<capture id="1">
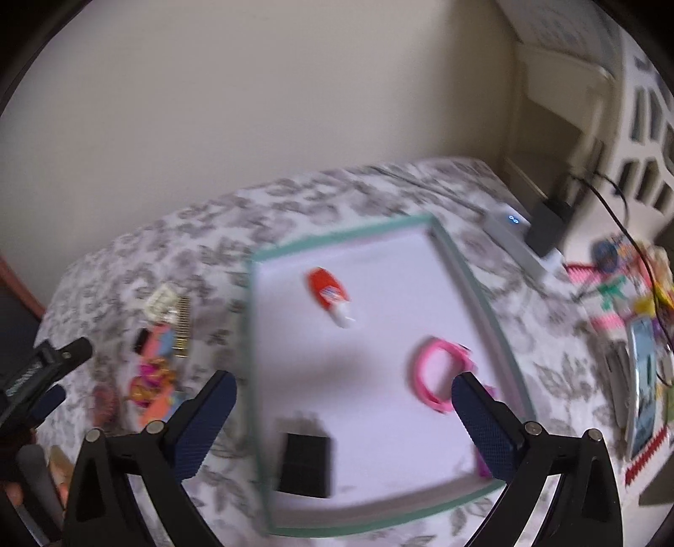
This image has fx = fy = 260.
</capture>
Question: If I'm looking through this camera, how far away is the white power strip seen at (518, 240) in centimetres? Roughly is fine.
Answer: ~26 centimetres

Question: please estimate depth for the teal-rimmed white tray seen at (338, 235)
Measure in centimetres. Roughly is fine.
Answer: ~30 centimetres

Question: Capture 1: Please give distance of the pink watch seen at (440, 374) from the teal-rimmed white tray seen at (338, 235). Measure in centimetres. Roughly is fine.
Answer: ~19 centimetres

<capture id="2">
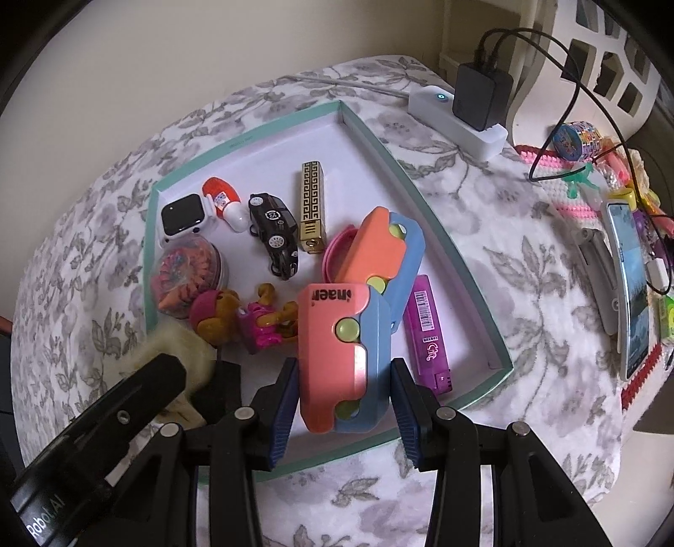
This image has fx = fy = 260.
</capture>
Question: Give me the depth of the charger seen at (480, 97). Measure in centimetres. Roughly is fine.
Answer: ~15 centimetres

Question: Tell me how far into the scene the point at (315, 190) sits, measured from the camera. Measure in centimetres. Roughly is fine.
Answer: ~19 centimetres

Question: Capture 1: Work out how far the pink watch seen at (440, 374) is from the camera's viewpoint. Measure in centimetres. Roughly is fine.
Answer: ~22 centimetres

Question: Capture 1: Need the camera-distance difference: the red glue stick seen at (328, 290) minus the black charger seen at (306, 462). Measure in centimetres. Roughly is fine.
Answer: ~9 centimetres

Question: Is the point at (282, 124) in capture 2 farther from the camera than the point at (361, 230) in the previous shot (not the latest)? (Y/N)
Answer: N

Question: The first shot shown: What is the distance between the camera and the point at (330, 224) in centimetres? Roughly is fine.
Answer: ~35 centimetres

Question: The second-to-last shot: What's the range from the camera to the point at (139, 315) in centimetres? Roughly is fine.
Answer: ~32 centimetres

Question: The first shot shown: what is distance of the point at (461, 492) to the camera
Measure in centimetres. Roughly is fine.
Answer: ~15 centimetres

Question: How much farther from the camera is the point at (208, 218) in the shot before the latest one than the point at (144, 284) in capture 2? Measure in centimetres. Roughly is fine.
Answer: 25 centimetres

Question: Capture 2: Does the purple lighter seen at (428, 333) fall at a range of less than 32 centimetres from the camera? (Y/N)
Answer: Y

